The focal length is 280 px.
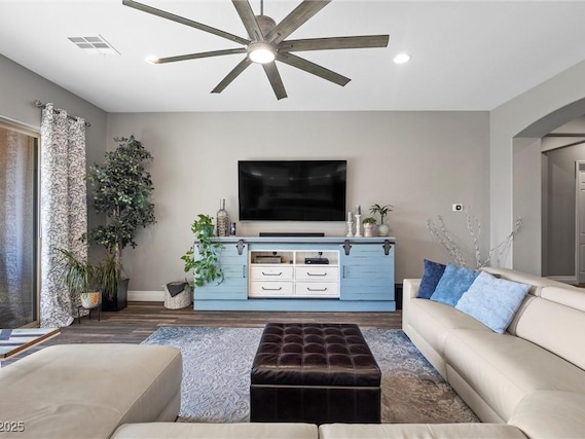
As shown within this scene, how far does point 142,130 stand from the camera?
421 cm

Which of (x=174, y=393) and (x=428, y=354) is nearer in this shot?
(x=174, y=393)

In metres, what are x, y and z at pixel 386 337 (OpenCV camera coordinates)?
(0.95, 1.20, 2.87)

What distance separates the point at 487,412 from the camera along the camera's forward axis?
154cm

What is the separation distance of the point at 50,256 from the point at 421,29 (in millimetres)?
4298

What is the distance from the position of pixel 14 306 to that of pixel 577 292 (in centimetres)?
497

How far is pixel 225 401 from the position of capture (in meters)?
1.90

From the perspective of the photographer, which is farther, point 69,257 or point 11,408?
point 69,257

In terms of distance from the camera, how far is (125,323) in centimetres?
333

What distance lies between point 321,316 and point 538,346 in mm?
2195

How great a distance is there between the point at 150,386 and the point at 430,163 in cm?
417

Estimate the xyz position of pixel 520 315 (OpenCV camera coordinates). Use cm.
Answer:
(161, 68, 198)

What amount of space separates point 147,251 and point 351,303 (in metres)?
3.03

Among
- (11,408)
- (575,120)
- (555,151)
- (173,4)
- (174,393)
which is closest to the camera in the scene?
(11,408)

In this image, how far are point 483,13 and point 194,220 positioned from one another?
3.88 meters

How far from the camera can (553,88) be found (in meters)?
3.00

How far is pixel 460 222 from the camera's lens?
4110 mm

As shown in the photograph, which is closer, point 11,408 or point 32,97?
point 11,408

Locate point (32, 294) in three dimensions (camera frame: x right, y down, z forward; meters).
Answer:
(-2.95, 0.85, 3.24)

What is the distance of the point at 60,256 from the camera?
325cm

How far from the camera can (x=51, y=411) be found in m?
1.09

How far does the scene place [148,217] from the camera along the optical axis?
13.0ft

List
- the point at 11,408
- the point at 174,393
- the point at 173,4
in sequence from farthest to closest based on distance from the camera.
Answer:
the point at 173,4 > the point at 174,393 > the point at 11,408
